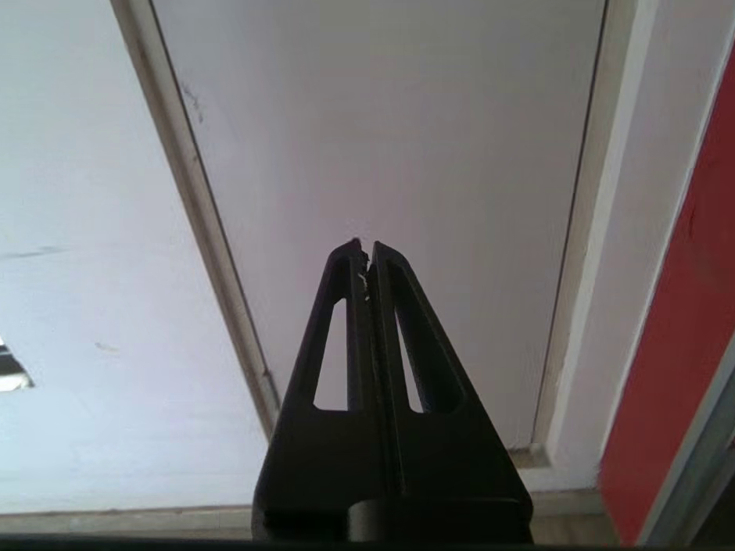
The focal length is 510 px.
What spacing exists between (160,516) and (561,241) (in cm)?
104.3

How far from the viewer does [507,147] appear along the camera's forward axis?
2.167 feet

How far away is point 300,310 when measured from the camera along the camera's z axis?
0.808 metres

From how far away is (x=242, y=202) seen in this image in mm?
692

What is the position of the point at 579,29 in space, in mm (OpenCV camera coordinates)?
(232, -272, 581)

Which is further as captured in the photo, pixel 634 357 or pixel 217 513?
pixel 217 513

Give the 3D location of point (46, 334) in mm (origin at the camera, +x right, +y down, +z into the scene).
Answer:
(-531, 98, 790)

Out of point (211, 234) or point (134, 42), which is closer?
point (134, 42)

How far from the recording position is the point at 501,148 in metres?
0.662

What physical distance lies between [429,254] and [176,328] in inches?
16.37

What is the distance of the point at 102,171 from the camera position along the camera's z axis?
0.622 m

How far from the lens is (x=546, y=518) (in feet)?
3.687

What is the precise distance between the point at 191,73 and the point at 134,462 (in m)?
0.817

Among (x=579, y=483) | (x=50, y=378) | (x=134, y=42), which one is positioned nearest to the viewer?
(x=134, y=42)

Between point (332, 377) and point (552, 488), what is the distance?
55.9cm

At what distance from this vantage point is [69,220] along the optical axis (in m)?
0.664

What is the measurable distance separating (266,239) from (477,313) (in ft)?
1.164

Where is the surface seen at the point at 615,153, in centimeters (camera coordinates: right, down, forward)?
(30.2, -15.0, 65.0)

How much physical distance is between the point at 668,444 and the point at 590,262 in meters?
0.286

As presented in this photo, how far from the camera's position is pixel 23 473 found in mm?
1054

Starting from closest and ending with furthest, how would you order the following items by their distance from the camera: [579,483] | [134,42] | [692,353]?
1. [134,42]
2. [692,353]
3. [579,483]

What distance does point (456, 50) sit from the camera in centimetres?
58.6
